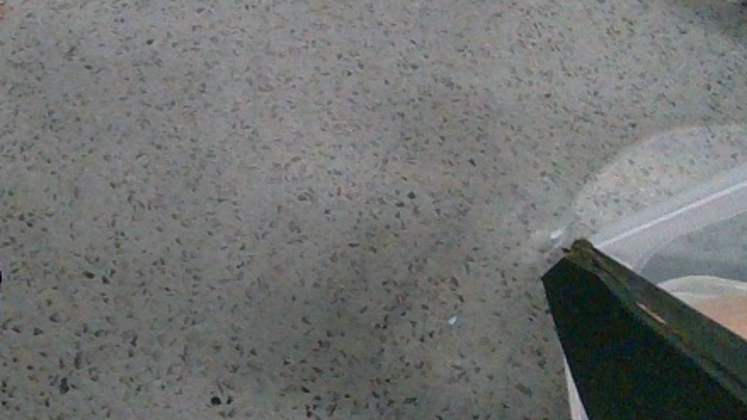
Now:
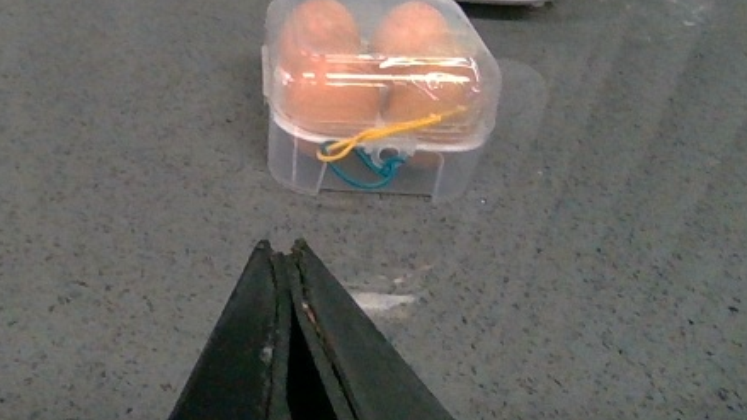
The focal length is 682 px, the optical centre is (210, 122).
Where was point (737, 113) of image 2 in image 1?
out of view
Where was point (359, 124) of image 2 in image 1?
out of view
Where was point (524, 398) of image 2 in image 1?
out of view
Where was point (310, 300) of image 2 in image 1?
on the gripper
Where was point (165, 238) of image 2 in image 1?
out of view
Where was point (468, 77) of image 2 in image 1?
out of view
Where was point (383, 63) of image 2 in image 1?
out of view
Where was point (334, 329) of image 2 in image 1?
on the gripper
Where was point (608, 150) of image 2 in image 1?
out of view
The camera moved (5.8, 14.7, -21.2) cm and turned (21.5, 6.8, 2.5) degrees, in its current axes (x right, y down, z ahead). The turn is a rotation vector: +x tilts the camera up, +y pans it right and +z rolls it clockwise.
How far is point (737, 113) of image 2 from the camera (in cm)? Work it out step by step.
Same point in image 1: out of view, so can't triangulate
Estimated depth ≈ 39.3 cm
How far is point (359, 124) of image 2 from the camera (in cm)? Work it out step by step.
Same point in image 1: out of view, so can't triangulate
Estimated depth ≈ 28.6 cm
